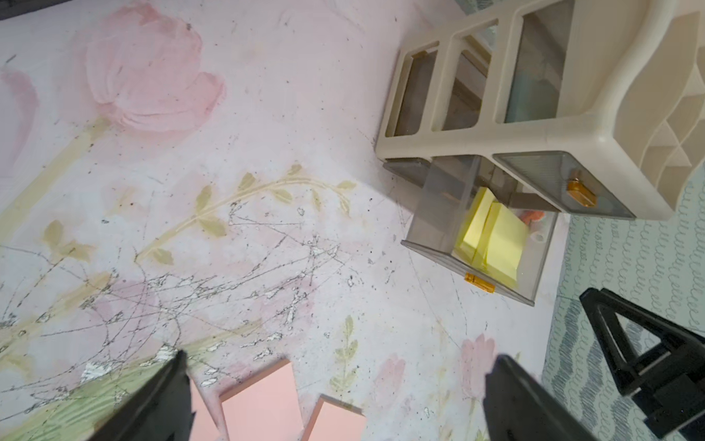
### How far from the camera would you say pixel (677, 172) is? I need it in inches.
13.7 in.

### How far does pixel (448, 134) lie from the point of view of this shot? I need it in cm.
35.2 cm.

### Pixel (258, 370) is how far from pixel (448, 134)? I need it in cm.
30.3 cm.

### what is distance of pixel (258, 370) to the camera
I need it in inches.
15.1 in.

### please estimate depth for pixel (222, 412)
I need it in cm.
35.9 cm.

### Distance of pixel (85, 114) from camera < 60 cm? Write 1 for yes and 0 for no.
1

